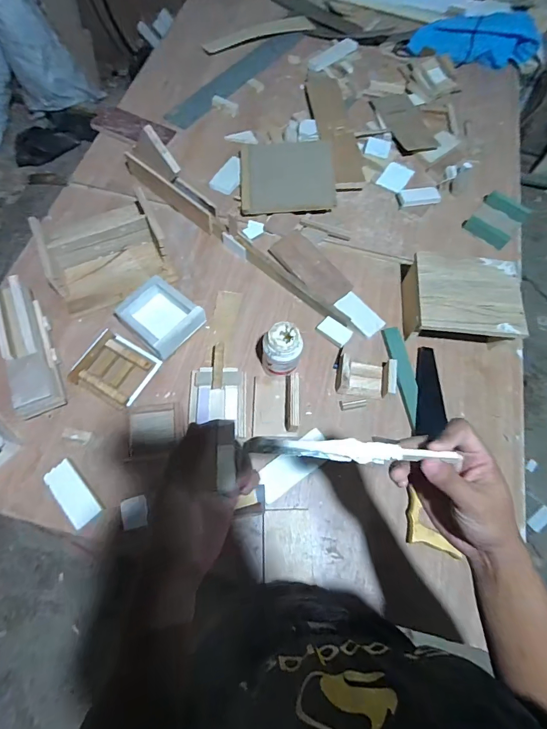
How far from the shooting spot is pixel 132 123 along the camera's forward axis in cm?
109.2

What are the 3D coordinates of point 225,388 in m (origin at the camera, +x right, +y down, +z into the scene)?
(-0.097, 0.048, 0.783)

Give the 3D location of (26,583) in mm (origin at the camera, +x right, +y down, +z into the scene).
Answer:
(-792, 705, 1254)

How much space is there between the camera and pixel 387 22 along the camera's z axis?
4.333 ft

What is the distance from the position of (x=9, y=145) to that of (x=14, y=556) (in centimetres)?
201.7

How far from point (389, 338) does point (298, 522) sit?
17.33 inches

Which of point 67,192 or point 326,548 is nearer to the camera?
point 326,548

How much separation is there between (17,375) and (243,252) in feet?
1.823

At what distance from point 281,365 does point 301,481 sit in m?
0.230

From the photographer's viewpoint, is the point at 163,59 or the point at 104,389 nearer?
the point at 104,389

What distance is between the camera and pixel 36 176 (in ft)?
6.294

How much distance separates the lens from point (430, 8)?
138.7 centimetres

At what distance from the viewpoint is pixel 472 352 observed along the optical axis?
0.893 m

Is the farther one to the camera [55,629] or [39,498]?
[55,629]

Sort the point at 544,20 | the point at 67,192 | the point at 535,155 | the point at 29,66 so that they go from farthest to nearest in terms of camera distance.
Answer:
the point at 535,155 → the point at 29,66 → the point at 544,20 → the point at 67,192

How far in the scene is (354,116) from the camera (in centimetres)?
115.3

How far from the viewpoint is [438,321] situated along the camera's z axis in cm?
81.0

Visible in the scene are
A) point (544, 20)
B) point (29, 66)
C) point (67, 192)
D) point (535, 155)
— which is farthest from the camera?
point (535, 155)

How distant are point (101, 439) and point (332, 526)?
0.470 meters

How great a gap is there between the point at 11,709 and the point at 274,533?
1.078m

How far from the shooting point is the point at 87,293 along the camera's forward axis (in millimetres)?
887

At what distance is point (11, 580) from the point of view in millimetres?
1239

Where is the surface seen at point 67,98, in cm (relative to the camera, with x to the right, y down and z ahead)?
(-111.2, -143.7, 207.5)
